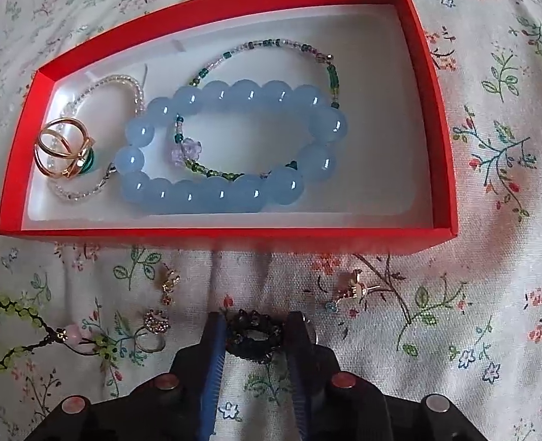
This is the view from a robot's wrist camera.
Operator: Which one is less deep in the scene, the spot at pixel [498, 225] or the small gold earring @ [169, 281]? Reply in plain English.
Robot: Between the spot at pixel [498, 225] and the small gold earring @ [169, 281], the one closer to the camera is the spot at pixel [498, 225].
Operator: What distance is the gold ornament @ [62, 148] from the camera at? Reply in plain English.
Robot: The depth of the gold ornament @ [62, 148] is 13.2 cm.
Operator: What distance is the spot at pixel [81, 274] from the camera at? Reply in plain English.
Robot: The spot at pixel [81, 274] has a depth from the camera of 15.4 cm.
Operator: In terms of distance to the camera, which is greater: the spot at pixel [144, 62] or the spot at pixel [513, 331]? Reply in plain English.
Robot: Between the spot at pixel [144, 62] and the spot at pixel [513, 331], the more distant from the lens is the spot at pixel [144, 62].
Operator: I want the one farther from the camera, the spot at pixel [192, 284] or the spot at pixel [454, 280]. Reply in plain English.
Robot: Comparing how far the spot at pixel [192, 284] and the spot at pixel [454, 280] are from the camera, the farther is the spot at pixel [192, 284].
